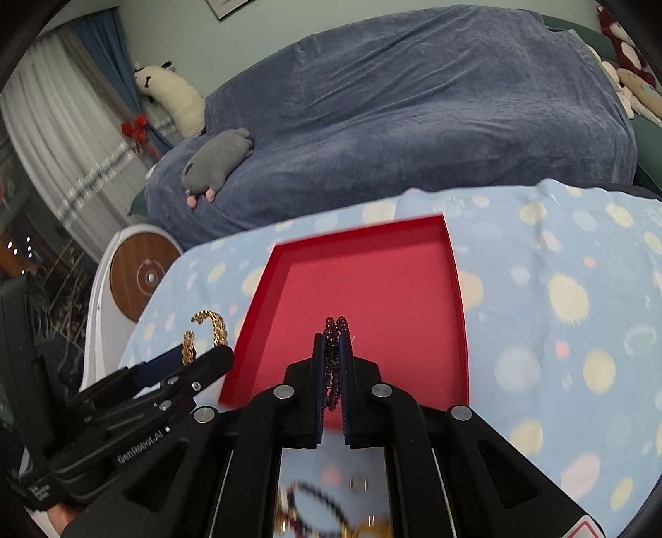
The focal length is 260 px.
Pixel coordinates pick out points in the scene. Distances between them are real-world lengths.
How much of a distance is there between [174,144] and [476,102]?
184.6 centimetres

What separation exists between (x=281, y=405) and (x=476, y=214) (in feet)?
1.196

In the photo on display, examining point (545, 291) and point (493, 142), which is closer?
point (545, 291)

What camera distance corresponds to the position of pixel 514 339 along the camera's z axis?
20.3 cm

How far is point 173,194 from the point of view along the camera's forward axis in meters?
1.025

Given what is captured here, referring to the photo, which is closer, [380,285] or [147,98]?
[380,285]

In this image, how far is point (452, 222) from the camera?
1.101ft

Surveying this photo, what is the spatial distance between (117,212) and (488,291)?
1684 millimetres

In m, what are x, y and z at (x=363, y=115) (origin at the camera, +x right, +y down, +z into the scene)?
(0.128, -0.681, 0.915)

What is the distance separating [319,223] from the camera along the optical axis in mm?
457

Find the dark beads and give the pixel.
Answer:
[331,368]

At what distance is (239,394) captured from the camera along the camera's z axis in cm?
26.2

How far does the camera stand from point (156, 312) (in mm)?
510

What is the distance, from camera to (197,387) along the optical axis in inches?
4.66

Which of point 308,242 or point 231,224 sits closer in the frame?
point 308,242

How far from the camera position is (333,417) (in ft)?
0.748

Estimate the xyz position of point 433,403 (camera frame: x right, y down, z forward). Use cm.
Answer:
(9.2, 11.4, 20.1)

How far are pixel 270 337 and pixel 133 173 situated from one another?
5.214 feet
